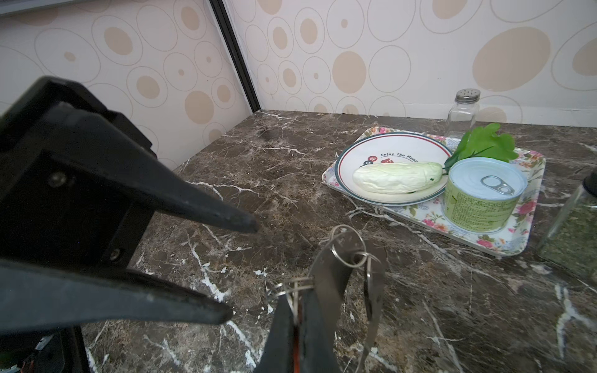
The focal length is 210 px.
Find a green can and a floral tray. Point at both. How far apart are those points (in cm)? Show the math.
Green can: at (486, 187), depth ≈ 25.0 cm
Floral tray: at (504, 242), depth ≈ 25.8 cm
Gap across the image ≈ 7.1 cm
Depth gap = 25.8 - 25.0 = 0.8 cm
Straight-line distance = √(gap across the image² + depth gap²) = √(7.1² + 0.8²) = 7.1 cm
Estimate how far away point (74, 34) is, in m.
0.481
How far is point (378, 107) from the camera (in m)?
0.600
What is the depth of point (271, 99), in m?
0.834
